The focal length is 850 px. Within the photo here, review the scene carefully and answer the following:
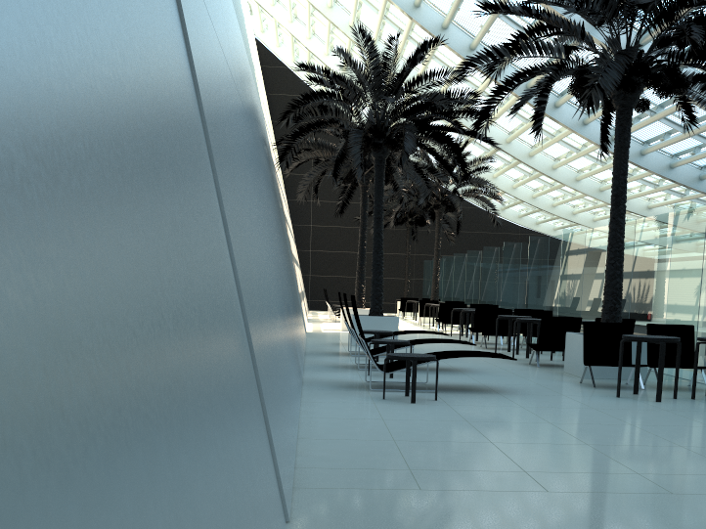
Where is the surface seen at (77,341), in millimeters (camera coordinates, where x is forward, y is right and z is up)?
(1335, -428, -121)

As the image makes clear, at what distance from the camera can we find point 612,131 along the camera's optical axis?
2520cm

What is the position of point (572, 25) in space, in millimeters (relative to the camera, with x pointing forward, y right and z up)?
(13103, 3218, 3434)

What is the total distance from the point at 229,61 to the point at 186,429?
6965 millimetres

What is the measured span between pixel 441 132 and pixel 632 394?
918 centimetres

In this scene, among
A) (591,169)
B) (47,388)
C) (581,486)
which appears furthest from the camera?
(591,169)

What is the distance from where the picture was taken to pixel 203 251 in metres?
3.29

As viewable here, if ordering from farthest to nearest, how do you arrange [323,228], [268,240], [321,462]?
1. [323,228]
2. [268,240]
3. [321,462]

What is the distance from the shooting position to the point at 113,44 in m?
2.30

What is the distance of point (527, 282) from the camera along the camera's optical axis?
69.9 ft

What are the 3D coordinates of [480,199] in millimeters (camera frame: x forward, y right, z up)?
(32474, 4768, 2348)

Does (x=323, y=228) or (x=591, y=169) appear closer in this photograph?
(x=591, y=169)

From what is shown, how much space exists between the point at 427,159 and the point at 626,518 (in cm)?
2729

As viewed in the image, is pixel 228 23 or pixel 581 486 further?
pixel 228 23

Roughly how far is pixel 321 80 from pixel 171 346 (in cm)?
1594

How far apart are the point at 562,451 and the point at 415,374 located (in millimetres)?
2821

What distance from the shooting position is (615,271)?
13.2 metres

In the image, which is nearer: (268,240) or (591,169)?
(268,240)

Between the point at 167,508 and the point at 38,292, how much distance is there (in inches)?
26.0

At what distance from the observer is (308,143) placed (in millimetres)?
24006

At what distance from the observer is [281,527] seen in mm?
4034

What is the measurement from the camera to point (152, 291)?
205 cm

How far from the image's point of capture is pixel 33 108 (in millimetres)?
1407
